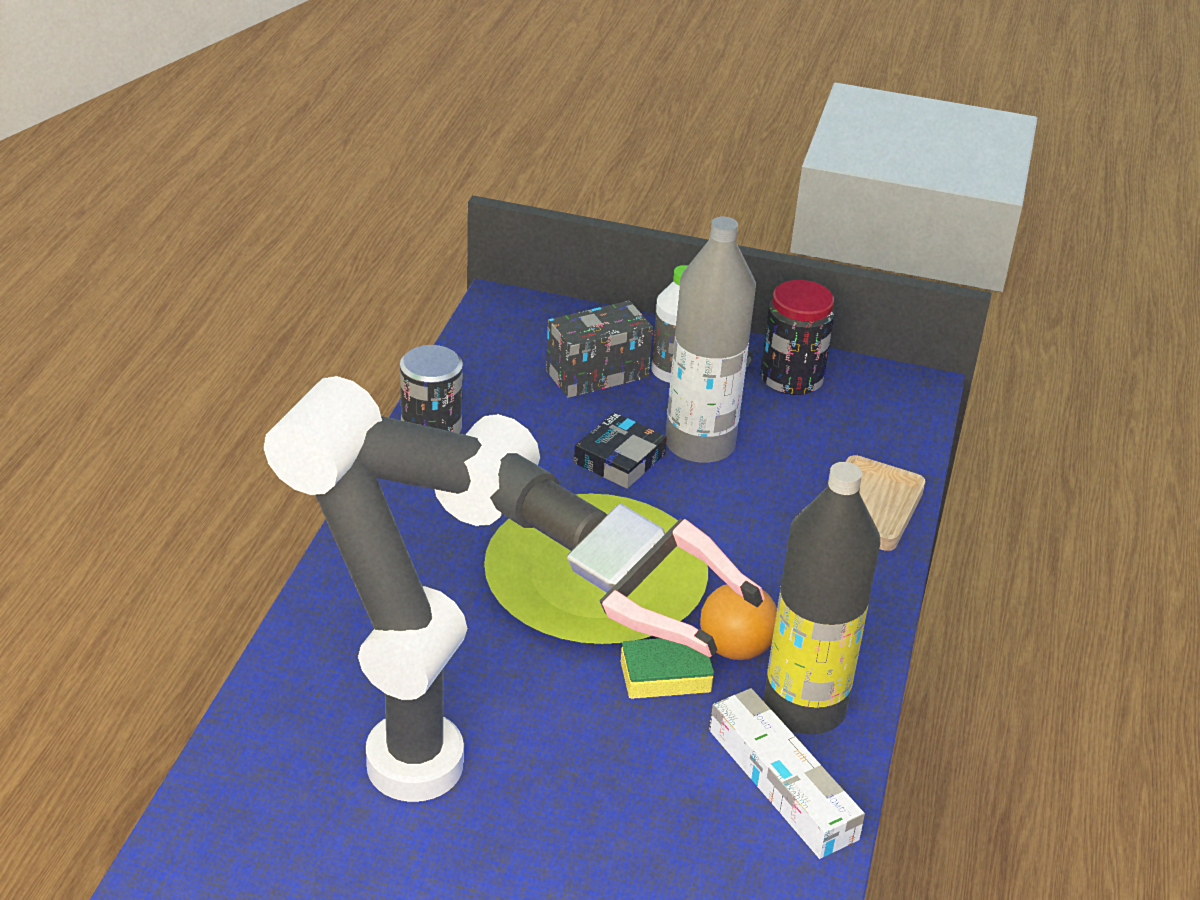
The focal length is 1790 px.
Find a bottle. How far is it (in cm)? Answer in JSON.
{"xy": [710, 348], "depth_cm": 208.2}
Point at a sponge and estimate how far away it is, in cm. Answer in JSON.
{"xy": [664, 668], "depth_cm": 186.2}
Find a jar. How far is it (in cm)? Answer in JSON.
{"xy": [797, 337], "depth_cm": 224.4}
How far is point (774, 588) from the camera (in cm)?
201.3
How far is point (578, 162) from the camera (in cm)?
398.7
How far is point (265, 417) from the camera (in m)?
3.199
